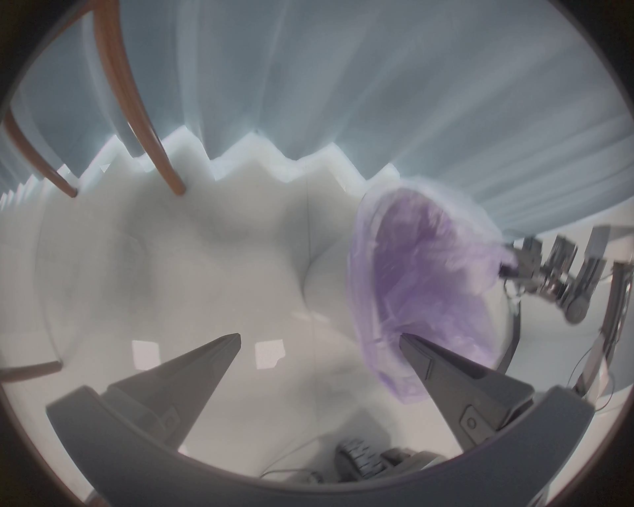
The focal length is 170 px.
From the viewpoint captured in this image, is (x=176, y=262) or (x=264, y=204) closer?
(x=176, y=262)

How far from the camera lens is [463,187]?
48.9 centimetres

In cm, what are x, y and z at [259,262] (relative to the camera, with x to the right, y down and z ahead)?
(-11.5, 1.8, 33.5)

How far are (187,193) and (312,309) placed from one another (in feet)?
1.210

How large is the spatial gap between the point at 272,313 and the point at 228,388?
176mm

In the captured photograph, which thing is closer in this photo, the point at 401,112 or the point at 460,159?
the point at 401,112

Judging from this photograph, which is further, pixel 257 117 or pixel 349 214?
pixel 349 214

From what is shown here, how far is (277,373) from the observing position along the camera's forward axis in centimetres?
29.5

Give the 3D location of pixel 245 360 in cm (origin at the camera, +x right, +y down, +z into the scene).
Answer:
(-13.6, 20.4, 28.0)

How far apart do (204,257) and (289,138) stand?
11.61 inches

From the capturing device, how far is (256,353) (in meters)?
0.291

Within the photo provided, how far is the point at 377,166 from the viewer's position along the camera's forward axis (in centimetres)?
39.3

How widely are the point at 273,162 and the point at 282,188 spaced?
8.0 cm

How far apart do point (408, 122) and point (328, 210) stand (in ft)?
0.901

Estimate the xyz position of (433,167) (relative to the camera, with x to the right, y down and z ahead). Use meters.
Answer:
(0.353, -0.264, 0.421)

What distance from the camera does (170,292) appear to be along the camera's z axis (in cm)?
25.6

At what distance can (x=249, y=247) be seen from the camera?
333 millimetres

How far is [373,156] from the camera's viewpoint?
0.381 meters

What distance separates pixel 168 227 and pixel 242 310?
227mm

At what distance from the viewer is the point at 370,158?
389 millimetres

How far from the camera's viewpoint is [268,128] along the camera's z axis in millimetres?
321
